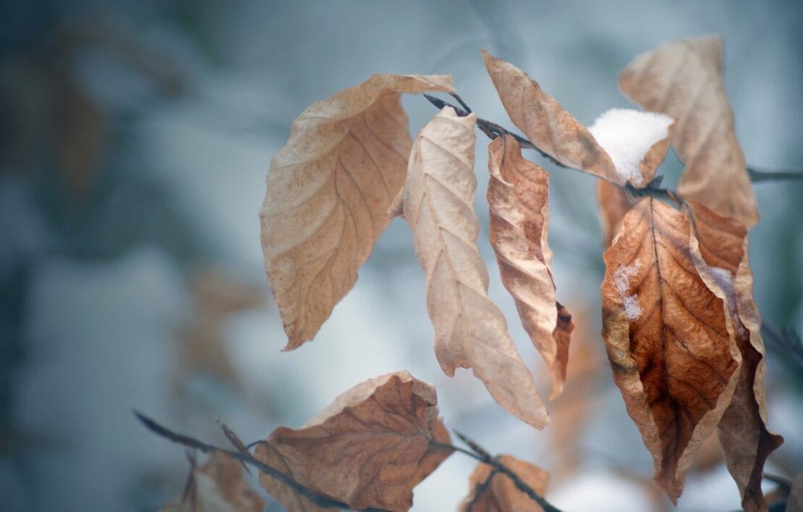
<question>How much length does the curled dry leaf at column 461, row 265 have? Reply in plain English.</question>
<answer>5.9cm or so.</answer>
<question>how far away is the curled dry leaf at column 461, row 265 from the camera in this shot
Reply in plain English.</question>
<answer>I'd say 15.0cm.</answer>
